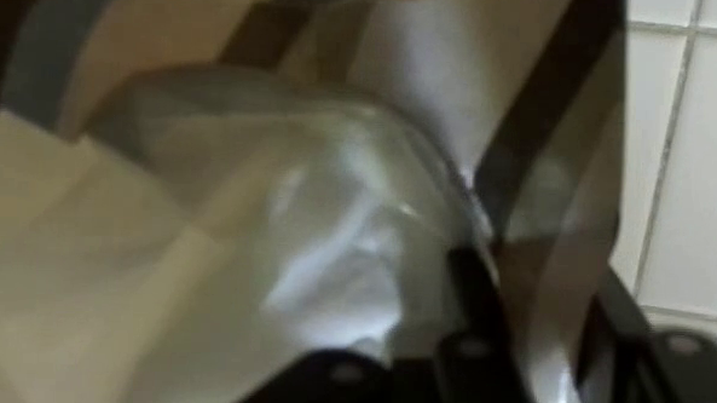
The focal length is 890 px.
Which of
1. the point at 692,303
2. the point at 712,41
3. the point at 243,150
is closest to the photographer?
the point at 243,150

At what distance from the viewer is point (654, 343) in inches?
5.03

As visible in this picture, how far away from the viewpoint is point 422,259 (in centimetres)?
15.3

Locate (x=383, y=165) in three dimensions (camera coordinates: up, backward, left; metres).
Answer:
(0.006, -0.147, -0.004)

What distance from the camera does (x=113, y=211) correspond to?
0.155 metres

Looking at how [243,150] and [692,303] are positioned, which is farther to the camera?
[692,303]

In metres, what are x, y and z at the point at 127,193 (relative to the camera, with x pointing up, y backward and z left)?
(0.001, -0.154, 0.040)

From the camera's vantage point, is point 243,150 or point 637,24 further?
point 637,24

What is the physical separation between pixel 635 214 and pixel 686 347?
0.205m

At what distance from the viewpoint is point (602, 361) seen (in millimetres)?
139

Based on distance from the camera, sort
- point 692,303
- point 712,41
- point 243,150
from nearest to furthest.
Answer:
point 243,150
point 712,41
point 692,303

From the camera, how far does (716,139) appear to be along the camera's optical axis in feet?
0.992

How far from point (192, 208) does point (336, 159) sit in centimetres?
2.6

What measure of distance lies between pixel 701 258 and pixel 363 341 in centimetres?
21.0

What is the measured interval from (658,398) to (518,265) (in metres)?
0.039

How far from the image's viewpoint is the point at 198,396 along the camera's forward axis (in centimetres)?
15.8

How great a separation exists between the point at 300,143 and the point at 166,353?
45mm

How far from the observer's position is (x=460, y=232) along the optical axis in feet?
0.496

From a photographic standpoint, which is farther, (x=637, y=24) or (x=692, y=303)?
(x=692, y=303)

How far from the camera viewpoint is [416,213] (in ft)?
0.493

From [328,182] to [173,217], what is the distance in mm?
28

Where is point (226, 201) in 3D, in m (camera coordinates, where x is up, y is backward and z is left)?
(0.000, -0.150, 0.022)

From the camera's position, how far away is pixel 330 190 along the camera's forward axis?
149 millimetres
